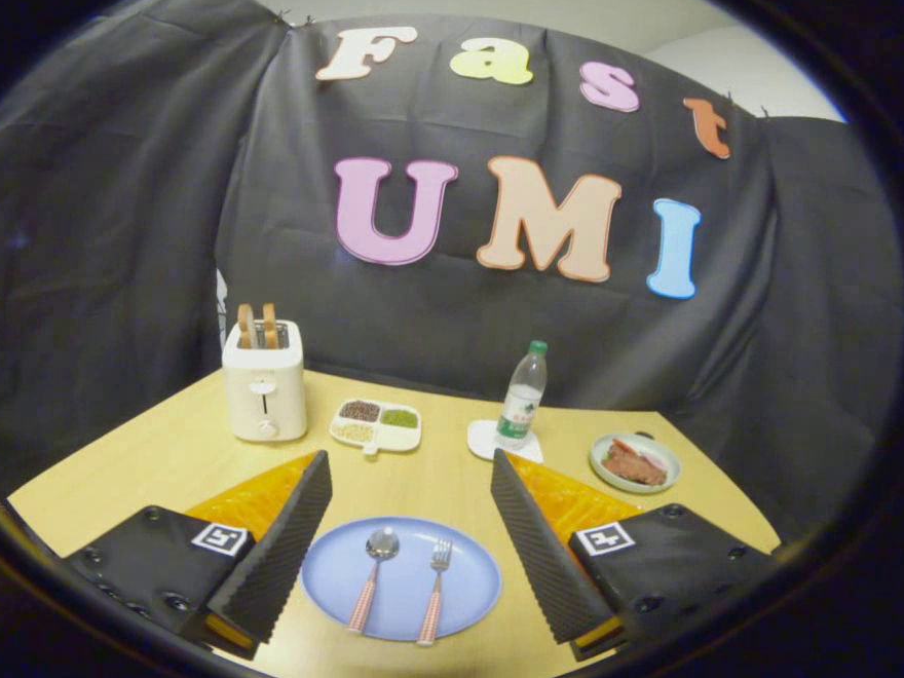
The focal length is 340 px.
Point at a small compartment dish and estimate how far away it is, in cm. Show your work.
Pixel: (376, 424)
Endpoints: (330, 421), (421, 436)
Span in the image = sqrt((421 - 330)**2 + (436 - 421)**2) = 92 px
Physical span ~ 15.7 cm
Depth = focal length * physical span / span in the image = 340 * 15.7 / 92 = 58.0 cm
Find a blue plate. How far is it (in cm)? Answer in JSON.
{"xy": [335, 568], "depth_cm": 25.1}
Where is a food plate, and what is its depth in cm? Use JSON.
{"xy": [654, 450], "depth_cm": 51.1}
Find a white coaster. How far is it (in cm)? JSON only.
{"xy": [485, 440], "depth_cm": 56.5}
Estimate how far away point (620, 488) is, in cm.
42.5
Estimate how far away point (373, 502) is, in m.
0.38
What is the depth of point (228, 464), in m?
0.39
